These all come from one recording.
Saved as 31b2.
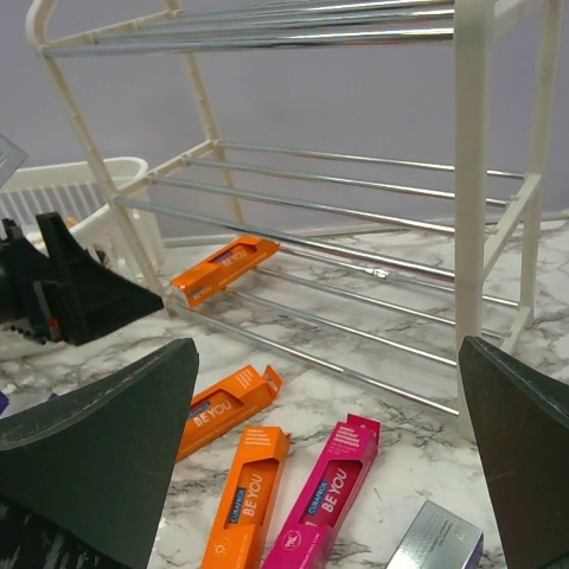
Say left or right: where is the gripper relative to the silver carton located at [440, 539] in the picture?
left
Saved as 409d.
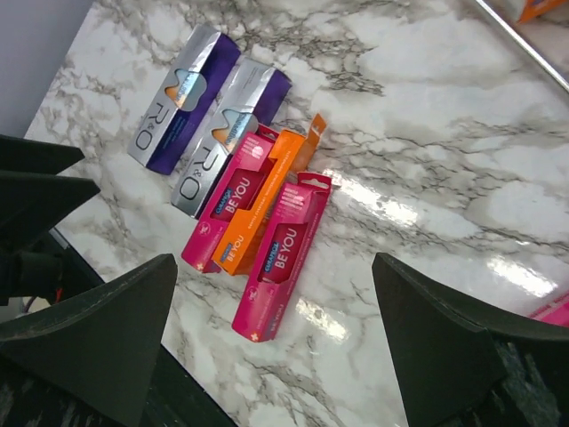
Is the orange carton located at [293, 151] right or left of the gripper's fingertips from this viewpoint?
right
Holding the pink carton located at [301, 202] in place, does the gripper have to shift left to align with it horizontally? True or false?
false
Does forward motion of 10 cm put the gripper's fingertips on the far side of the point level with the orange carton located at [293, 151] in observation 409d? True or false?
false
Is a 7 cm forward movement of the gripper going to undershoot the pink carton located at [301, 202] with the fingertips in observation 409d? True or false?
true
